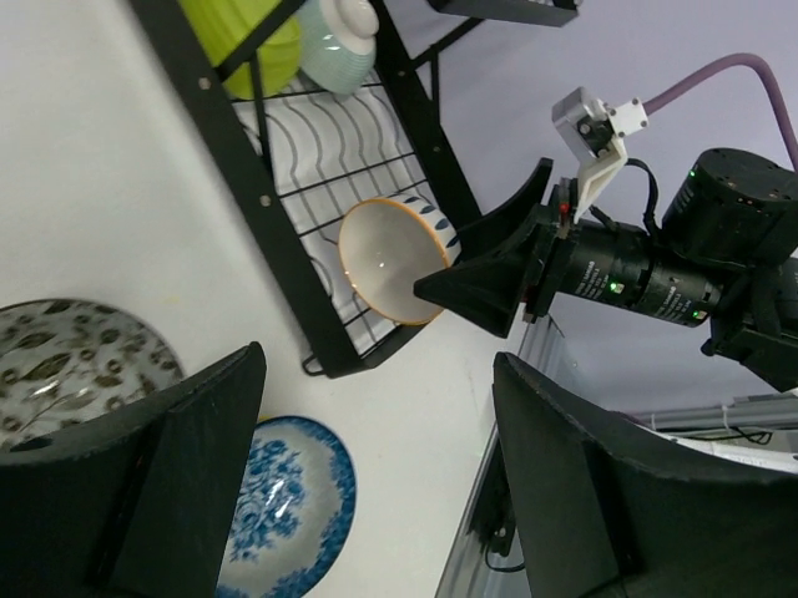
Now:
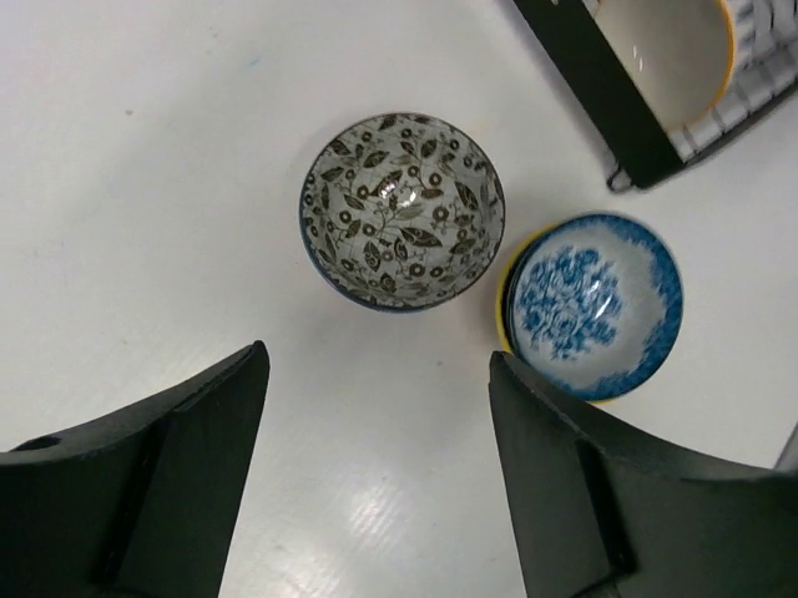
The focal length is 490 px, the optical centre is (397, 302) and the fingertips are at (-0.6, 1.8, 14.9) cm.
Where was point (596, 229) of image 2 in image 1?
[284, 427]
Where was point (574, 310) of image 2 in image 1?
[258, 502]
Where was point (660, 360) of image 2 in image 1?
[335, 554]
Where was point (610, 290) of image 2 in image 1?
[294, 480]
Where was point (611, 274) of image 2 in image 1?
[296, 464]
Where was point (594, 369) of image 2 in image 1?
[273, 569]
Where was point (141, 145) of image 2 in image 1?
out of view
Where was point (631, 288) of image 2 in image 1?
[314, 478]
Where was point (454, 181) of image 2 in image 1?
[137, 372]
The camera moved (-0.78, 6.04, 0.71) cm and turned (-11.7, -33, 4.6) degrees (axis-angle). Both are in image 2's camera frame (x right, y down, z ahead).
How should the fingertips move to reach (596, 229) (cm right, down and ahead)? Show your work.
In image 1: (284, 427)
Lens distortion: small
Without the rotation = (284, 427) rotated by (11.7, 33, -4.6) degrees = (582, 322)
Disparity in y = 322 − 229 = 93 px
Pixels from centre = 322 − 302 = 20 px
Depth = (focal length × move down − pixels from centre × move ahead) / disparity = (490 × 6.04 − 20 × 0.71) / 93 = (2959.6 − 14.2) / 93 = 2945.4 / 93 = 31.7 cm
Right of the camera = (x − centre x) × depth / focal length = (596 − 397) × 31.7 / 490 = 12.9 cm
Down from the camera = (y − centre y) × depth / focal length = (229 − 302) × 31.7 / 490 = -4.7 cm
Offset = (right, down, depth) − fingertips = (12.9, -4.7, 31.7) − (-0.6, 1.8, 14.9) = (13.5, -6.5, 16.8) cm
Between the fingers? no
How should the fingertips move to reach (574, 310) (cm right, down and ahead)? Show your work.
In image 1: (258, 502)
Lens distortion: small
Without the rotation = (258, 502) rotated by (11.7, 33, -4.6) degrees = (561, 391)
Disparity in y = 391 − 310 = 81 px
Pixels from centre = 391 − 302 = 89 px
Depth = (focal length × move down − pixels from centre × move ahead) / disparity = (490 × 6.04 − 89 × 0.71) / 81 = (2959.6 − 63.19) / 81 = 2896.41 / 81 = 35.8 cm
Right of the camera = (x − centre x) × depth / focal length = (574 − 397) × 35.8 / 490 = 12.9 cm
Down from the camera = (y − centre y) × depth / focal length = (310 − 302) × 35.8 / 490 = 0.6 cm
Offset = (right, down, depth) − fingertips = (12.9, 0.6, 35.8) − (-0.6, 1.8, 14.9) = (13.5, -1.2, 20.9) cm
Between the fingers? no
